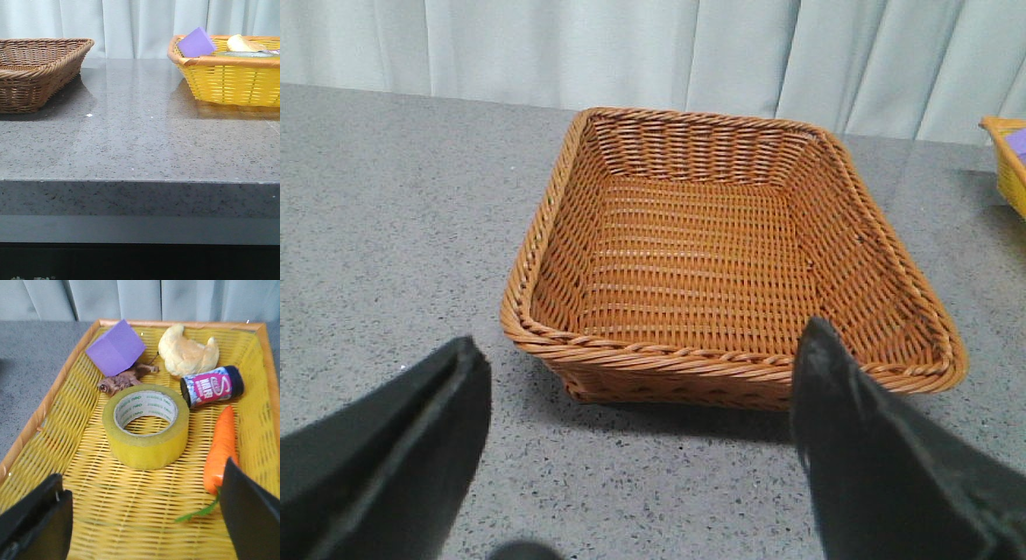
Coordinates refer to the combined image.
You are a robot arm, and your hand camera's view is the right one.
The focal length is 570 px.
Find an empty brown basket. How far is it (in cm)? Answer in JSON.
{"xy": [724, 249], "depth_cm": 45.8}
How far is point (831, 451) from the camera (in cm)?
9.4
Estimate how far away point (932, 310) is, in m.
0.323
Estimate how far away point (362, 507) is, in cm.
6.8
